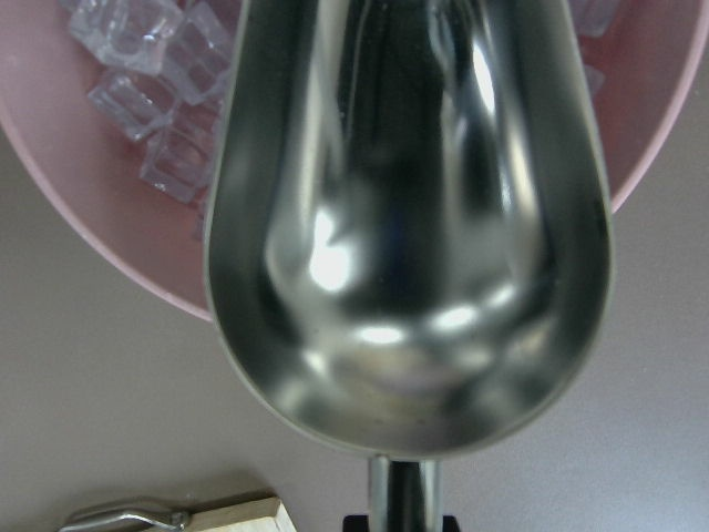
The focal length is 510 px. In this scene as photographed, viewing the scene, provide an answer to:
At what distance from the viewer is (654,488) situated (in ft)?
0.991

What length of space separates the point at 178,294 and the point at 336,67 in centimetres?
8.9

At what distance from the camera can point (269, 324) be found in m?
0.125

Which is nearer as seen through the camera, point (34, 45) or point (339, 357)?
point (339, 357)

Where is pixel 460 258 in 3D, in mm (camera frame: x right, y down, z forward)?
(26, -1, 127)

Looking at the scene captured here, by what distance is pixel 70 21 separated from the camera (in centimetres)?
16.3

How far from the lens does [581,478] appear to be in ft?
0.992

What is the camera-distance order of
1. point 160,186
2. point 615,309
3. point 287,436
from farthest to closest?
1. point 287,436
2. point 615,309
3. point 160,186

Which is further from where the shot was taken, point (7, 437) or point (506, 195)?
point (7, 437)

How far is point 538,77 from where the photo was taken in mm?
125

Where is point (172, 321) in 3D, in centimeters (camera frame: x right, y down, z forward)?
(-10.1, 3.2, 28.1)

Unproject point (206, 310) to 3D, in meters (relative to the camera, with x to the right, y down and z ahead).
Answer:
(-0.049, 0.015, 0.169)

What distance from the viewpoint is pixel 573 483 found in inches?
11.97

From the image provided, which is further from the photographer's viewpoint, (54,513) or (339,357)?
(54,513)

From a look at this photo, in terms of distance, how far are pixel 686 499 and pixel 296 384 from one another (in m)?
0.298

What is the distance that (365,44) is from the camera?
0.128 metres

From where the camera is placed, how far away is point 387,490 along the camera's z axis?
0.111m

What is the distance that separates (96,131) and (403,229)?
123 mm

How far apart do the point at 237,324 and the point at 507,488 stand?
252 millimetres

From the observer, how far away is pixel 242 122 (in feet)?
0.404

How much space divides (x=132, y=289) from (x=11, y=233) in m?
0.068

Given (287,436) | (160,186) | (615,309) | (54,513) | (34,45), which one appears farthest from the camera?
(54,513)

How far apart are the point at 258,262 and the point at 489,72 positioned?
0.072 meters
